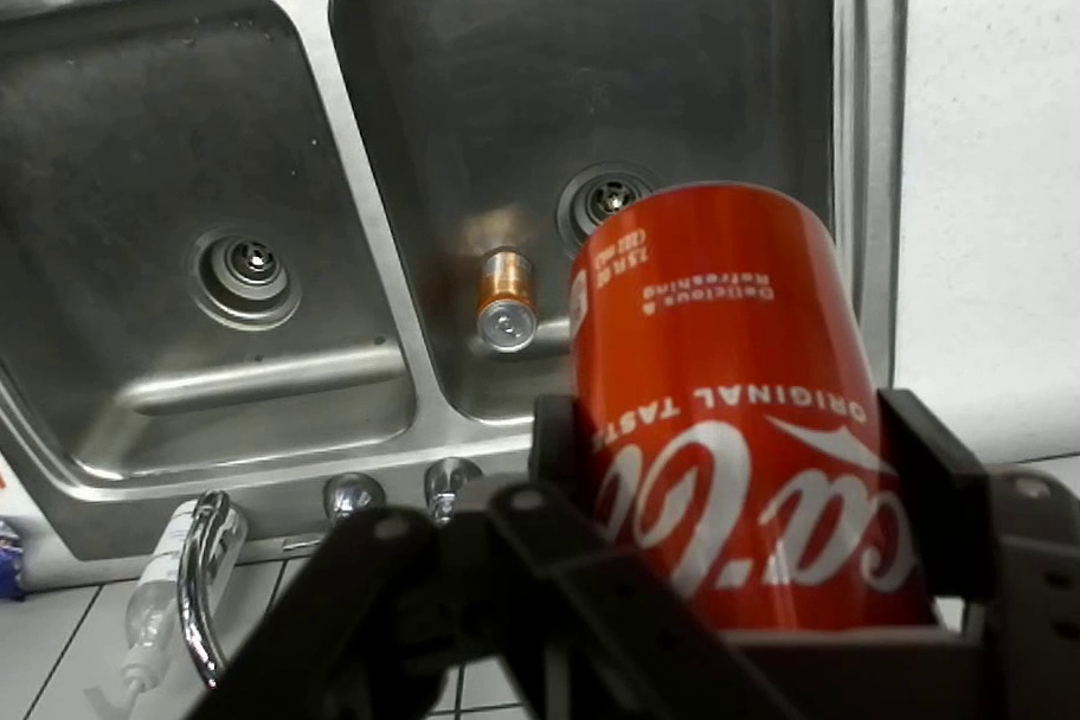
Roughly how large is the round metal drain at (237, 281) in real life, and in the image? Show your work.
Actual size ≈ 10.0 cm
Endpoints: (192, 281), (294, 281)
Apparent size = 294 - 192 = 102 px
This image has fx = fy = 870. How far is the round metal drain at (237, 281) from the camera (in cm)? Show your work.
Depth = focal length * actual size / apparent size = 870 * 10.0 / 102 = 85.3 cm
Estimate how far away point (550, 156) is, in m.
0.787
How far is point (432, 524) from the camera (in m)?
0.118
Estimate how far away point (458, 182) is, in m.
0.800
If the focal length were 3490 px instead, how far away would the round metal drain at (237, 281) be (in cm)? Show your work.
Depth = focal length * actual size / apparent size = 3490 * 10.0 / 102 = 342.2 cm
